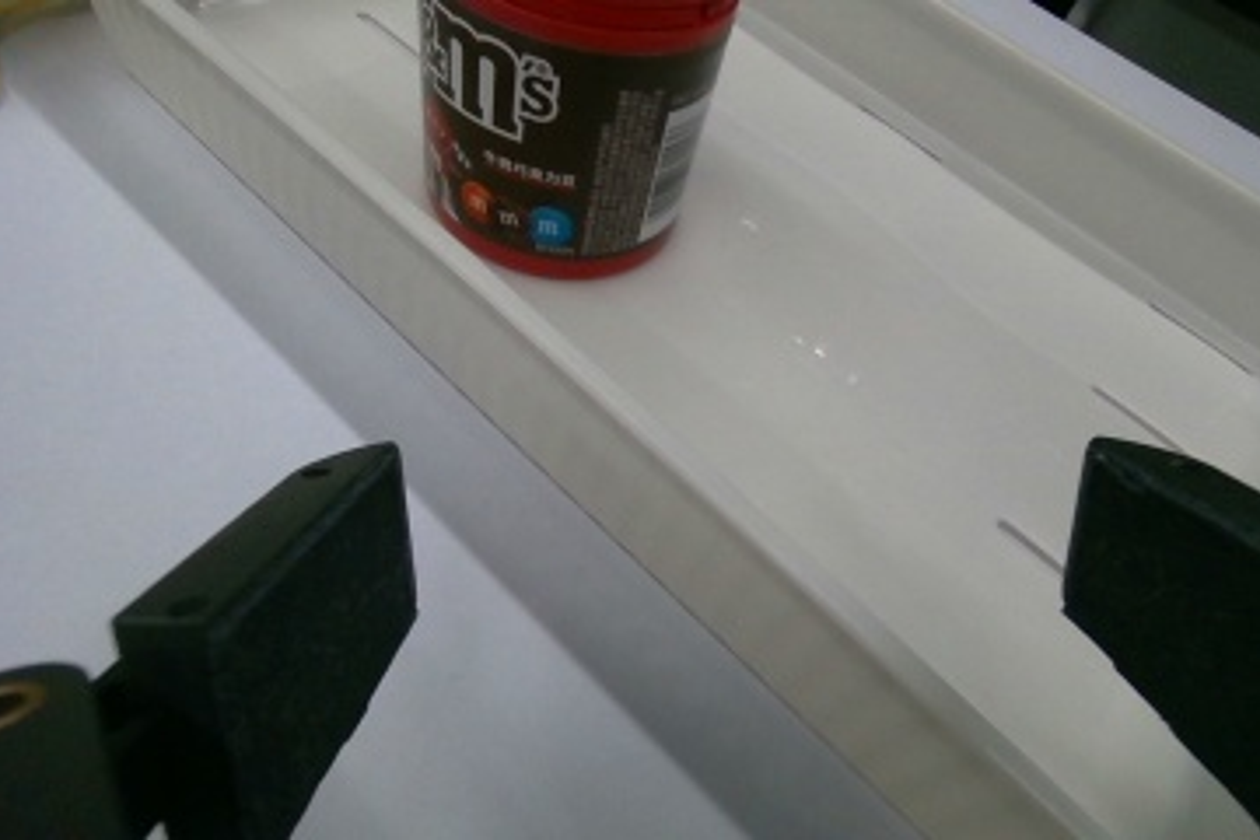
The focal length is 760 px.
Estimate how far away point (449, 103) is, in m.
0.154
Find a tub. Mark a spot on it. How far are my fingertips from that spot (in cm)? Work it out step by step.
Where the fingertips would meet: at (733, 478), depth: about 11.2 cm
Tub: at (572, 134), depth: about 15.0 cm
Ahead = object depth - fingertip depth = 15.0 - 11.2 = 3.8 cm
Right of the fingertips: about -2.9 cm
Down from the fingertips: about -6.5 cm
Straight-line distance = sqrt(ahead^2 + right^2 + down^2) = sqrt(3.8^2 + (-2.9)^2 + (-6.5)^2) = 8.1 cm
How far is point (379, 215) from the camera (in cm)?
13.8
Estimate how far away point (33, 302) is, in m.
0.151
